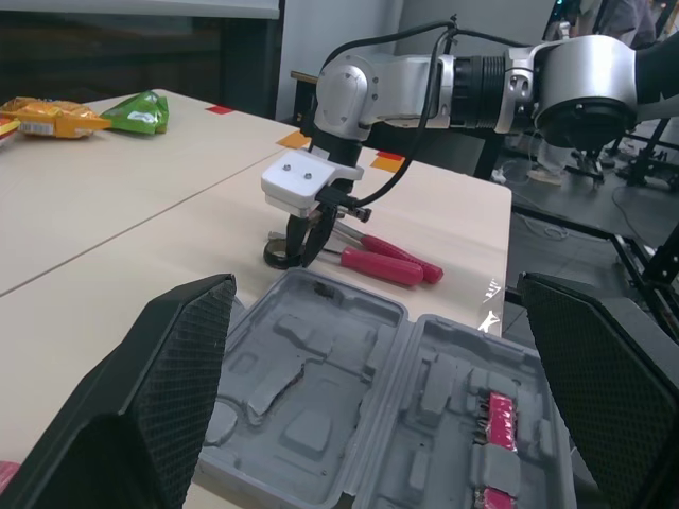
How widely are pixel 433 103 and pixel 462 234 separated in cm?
25.5

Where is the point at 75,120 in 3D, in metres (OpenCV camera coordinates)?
(-0.372, -0.185, 0.579)

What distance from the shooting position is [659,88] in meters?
0.29

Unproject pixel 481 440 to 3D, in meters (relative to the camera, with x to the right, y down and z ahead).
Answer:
(0.090, 0.122, 0.269)

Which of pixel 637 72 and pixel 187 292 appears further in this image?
pixel 637 72

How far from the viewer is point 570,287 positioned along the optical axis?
0.08 meters

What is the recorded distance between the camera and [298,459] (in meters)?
0.24

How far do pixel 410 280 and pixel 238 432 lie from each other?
0.775 feet

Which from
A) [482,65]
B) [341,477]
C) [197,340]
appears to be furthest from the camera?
[482,65]

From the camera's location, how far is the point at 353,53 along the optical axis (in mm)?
351

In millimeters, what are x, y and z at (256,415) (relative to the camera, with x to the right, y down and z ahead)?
(-54, 102, 261)

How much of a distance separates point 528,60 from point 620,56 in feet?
0.20

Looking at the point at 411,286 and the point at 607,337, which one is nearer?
the point at 607,337

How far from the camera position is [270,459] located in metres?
0.24

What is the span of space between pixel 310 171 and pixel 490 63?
167 mm

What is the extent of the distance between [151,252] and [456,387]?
30.4 cm

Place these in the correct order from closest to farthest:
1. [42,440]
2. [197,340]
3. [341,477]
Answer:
1. [42,440]
2. [197,340]
3. [341,477]

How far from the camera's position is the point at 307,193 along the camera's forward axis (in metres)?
0.33

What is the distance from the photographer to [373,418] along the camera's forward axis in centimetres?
26.7

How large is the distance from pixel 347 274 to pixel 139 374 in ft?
1.23

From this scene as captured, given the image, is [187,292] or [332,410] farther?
[332,410]

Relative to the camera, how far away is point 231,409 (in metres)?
0.26

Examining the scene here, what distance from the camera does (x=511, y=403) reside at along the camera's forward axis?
296mm
